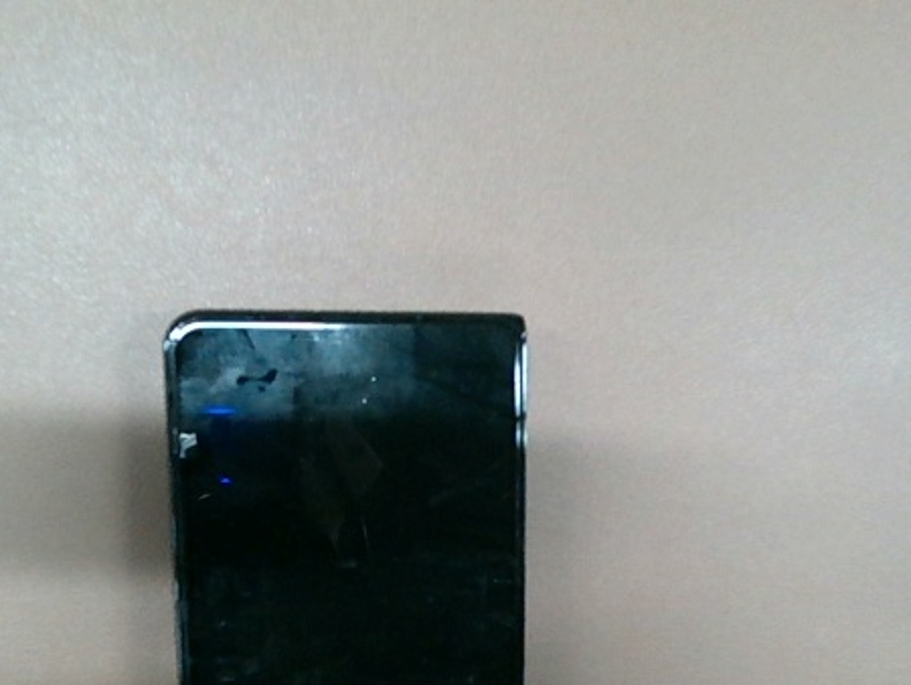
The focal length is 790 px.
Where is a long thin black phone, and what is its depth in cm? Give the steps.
Location: (345, 448)
Endpoints: (179, 626), (523, 626)
Apparent size = 523 − 179 = 344 px
Physical size ≈ 6.3 cm
Depth = focal length × physical size ÷ apparent size = 790 × 6.3 ÷ 344 = 14.5 cm
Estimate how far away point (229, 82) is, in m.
0.150
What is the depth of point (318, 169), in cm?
15.7
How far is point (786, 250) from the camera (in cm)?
18.7
